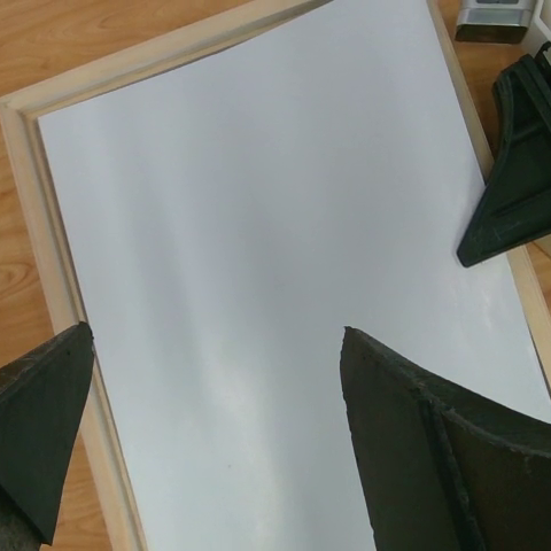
how much distance between gripper fingers and the white sheet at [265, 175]
25.1 cm.
